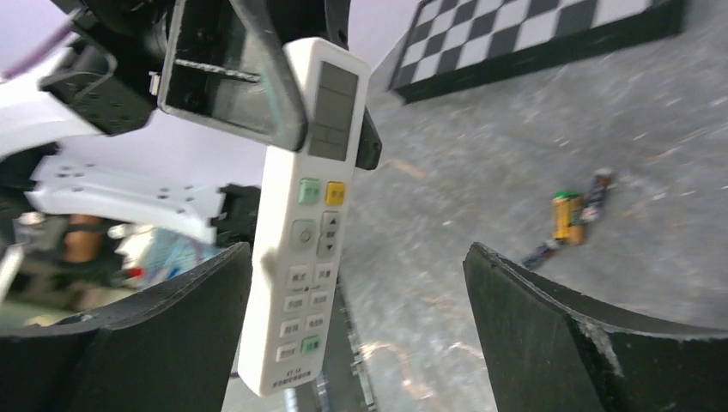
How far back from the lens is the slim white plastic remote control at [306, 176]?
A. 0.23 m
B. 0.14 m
B
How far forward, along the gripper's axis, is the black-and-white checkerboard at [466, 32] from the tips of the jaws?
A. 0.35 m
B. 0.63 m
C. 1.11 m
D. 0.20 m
A
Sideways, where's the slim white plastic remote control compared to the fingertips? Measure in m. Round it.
left by 0.02 m
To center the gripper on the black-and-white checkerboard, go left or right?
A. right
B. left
A
